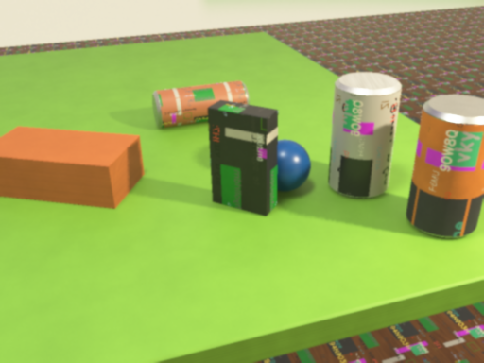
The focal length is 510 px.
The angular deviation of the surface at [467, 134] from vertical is 0°.
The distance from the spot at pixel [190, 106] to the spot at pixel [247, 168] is 0.24 m.
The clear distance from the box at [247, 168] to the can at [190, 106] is 0.19 m.
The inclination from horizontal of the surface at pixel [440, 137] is 90°.
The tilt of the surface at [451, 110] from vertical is 89°.
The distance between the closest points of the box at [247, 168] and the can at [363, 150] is 0.07 m.
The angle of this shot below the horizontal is 29°.
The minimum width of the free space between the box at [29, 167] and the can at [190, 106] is 0.12 m.
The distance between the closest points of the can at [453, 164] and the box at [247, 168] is 0.13 m.
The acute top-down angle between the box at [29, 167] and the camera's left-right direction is 13°.
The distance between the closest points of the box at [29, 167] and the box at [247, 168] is 0.10 m.
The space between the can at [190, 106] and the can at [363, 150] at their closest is 0.20 m.
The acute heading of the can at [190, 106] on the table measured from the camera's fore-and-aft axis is 72°.
